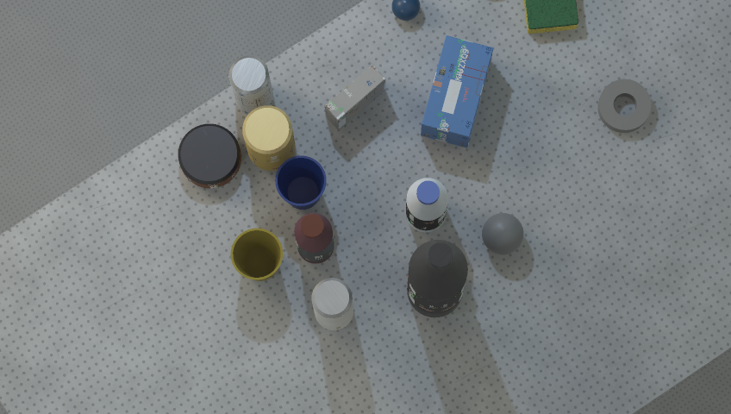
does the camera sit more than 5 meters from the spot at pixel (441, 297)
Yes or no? no
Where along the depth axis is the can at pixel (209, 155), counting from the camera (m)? It's about 3.07 meters away.
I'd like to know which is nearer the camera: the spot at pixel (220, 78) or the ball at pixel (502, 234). The ball at pixel (502, 234) is closest.
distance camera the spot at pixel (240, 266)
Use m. Somewhere near 3.04 meters.
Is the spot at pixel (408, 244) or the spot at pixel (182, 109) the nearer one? The nearer one is the spot at pixel (408, 244).
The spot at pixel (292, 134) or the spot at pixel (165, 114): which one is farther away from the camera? My answer is the spot at pixel (165, 114).
